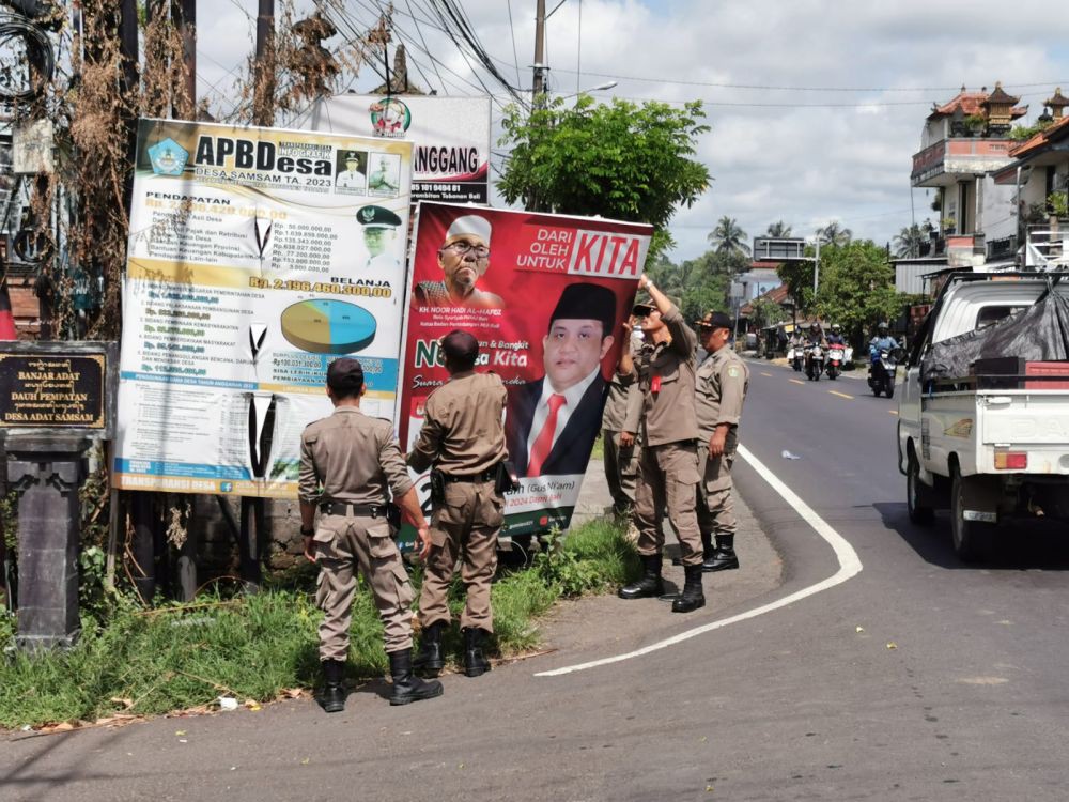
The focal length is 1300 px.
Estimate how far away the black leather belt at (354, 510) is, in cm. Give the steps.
Edge pixels: (319, 508), (388, 511)
Physical size: about 32.4 cm
Size in the image = sqrt((388 - 319)^2 + (511 - 508)^2) = 69 px
Depth = focal length * physical size / size in the image = 1300 * 32.4 / 69 = 610.4 cm
